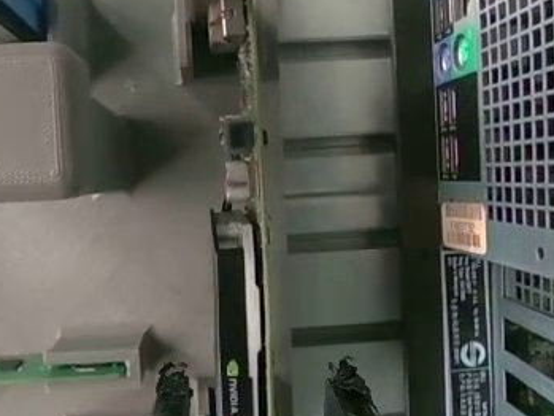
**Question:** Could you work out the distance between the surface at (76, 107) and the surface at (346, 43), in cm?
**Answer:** Approx. 16.9 centimeters.

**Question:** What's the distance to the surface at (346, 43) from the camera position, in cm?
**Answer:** Approx. 26.2 centimeters.

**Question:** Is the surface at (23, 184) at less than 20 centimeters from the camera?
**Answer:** Yes.

